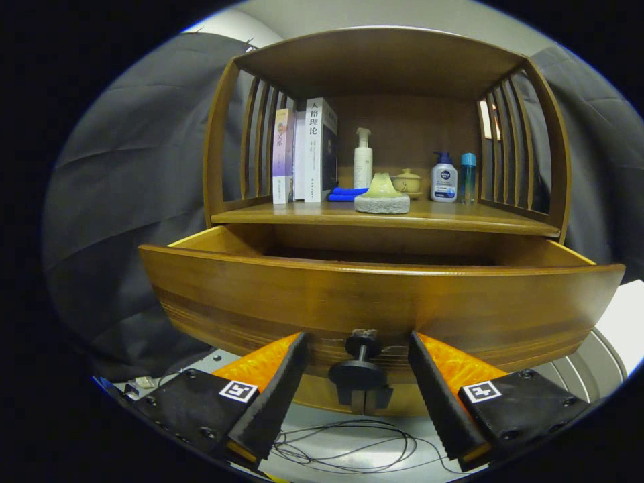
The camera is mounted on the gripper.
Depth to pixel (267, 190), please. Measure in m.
about 0.482 m
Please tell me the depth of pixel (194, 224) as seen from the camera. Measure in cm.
about 82.3 cm
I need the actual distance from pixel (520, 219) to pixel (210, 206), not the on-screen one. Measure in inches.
about 19.4 in
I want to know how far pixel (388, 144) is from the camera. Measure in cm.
about 52.3 cm
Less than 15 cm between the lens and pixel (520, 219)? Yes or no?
no
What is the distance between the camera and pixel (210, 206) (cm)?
about 32.8 cm
